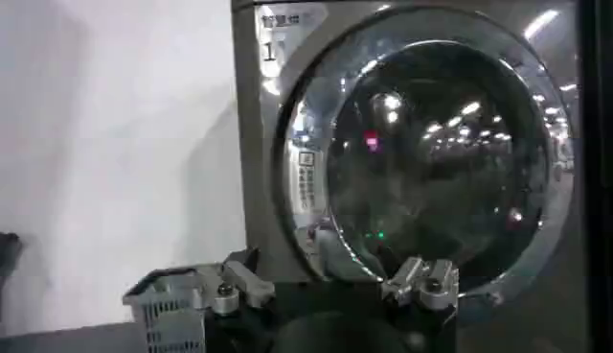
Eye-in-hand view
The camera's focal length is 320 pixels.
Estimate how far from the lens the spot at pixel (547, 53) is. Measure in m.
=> 0.54 m
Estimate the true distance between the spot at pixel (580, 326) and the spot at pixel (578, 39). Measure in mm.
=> 474 mm
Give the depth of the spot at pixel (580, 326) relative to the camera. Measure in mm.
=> 502 mm
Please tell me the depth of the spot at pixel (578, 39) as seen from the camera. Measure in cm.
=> 54 cm
